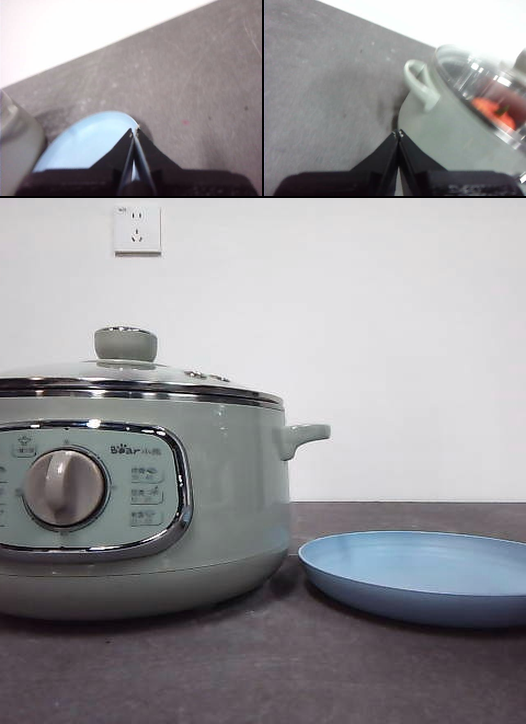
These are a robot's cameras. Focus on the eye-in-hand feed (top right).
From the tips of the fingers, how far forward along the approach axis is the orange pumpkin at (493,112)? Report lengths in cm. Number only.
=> 16.0
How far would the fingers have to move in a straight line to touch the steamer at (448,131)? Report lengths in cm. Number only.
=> 9.1
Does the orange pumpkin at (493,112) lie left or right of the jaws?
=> right
